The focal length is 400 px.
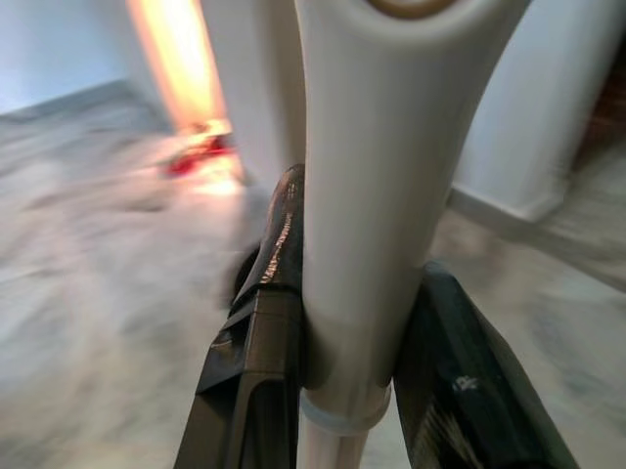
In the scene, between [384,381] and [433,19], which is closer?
[433,19]

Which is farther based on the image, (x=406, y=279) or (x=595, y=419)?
(x=595, y=419)

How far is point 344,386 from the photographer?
81 millimetres

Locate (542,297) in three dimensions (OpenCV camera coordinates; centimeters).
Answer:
(52.3, 15.3, 91.0)

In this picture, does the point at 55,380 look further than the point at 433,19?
Yes

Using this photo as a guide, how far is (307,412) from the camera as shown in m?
0.091

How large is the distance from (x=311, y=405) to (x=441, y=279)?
41mm

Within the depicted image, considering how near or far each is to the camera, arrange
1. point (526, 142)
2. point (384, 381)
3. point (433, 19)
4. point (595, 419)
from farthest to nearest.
1. point (526, 142)
2. point (595, 419)
3. point (384, 381)
4. point (433, 19)

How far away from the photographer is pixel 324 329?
0.235 ft

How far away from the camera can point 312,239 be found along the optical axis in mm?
63

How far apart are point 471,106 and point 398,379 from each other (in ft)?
0.175

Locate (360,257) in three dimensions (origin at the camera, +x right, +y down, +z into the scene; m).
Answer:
(0.007, 0.004, 0.061)

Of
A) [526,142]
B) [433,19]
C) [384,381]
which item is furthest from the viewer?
[526,142]

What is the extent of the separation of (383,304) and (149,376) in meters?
0.936

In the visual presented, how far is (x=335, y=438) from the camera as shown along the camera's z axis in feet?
0.322

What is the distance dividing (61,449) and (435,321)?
3.240ft

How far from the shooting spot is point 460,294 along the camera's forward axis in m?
0.073

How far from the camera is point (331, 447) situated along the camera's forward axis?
0.335 feet

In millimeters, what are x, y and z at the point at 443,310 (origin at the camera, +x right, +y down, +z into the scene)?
(22, 14, 69)

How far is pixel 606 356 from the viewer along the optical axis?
2.658 ft

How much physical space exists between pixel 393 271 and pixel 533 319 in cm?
95.3

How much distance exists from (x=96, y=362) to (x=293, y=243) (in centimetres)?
101.5

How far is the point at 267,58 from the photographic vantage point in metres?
0.870
